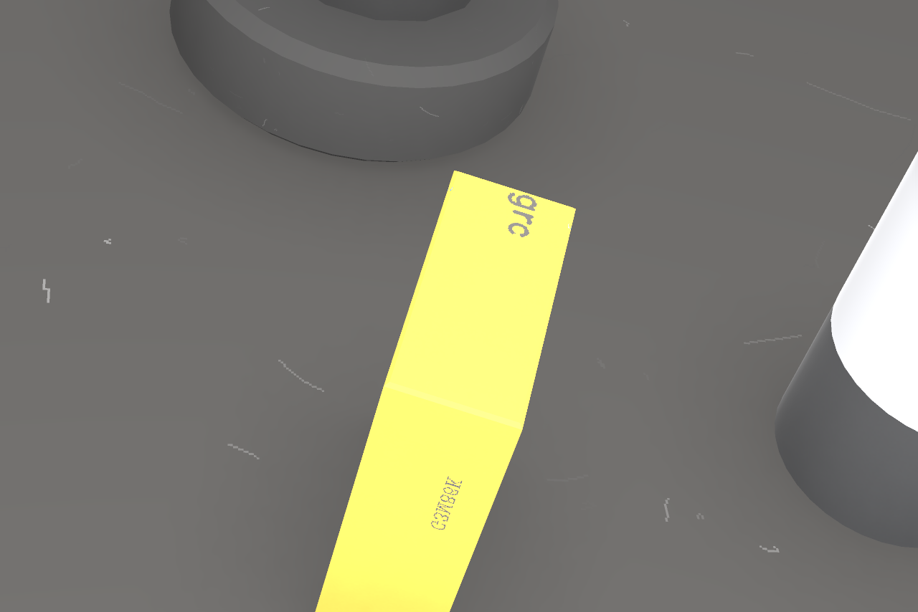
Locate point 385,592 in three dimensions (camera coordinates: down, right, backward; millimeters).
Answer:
(61, -16, -375)

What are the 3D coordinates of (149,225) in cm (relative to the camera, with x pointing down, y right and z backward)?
(-2.1, -8.1, -46.3)

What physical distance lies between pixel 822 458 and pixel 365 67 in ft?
0.52

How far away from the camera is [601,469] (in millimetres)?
441

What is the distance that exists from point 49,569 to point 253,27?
0.16m

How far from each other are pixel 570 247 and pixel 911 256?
118mm

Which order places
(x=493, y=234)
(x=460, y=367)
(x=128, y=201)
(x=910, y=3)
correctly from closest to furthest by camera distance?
(x=460, y=367), (x=493, y=234), (x=128, y=201), (x=910, y=3)

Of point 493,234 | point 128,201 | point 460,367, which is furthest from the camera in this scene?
point 128,201

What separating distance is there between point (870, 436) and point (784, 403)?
0.04 m

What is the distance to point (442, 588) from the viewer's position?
370 millimetres

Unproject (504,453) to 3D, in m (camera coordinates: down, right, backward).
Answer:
(0.028, 0.009, -0.337)

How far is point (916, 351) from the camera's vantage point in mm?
406

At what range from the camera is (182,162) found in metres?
0.48

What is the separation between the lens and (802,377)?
451mm

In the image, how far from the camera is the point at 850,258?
0.52 metres

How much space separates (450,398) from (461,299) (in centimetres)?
2.6

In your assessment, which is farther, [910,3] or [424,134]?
[910,3]

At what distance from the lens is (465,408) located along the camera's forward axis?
33.2cm

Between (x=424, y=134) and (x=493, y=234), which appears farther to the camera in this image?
(x=424, y=134)

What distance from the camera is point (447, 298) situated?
0.35 meters

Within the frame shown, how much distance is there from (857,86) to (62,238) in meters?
0.27

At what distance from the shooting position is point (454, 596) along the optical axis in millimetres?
371
